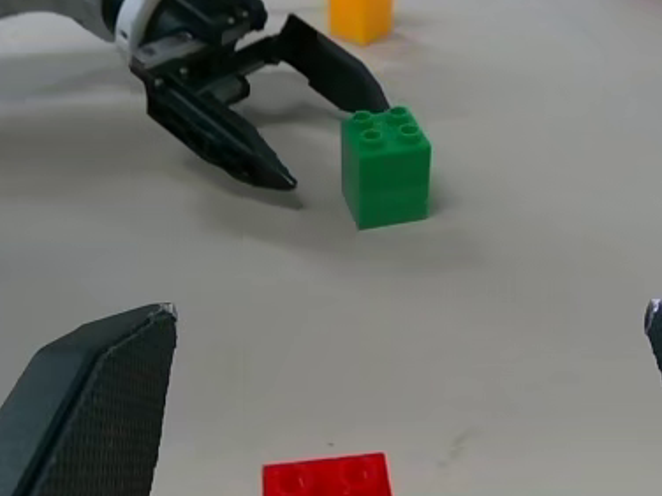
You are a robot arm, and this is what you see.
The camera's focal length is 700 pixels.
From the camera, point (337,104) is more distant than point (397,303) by 0.10m.
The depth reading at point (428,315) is 0.25m.
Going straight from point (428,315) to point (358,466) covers 0.10m.
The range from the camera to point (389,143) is 0.28m.
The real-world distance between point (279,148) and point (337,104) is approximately 0.04m.
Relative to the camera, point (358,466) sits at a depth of 0.16m.
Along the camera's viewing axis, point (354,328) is 0.25m out.
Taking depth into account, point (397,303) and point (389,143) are 0.07m apart.
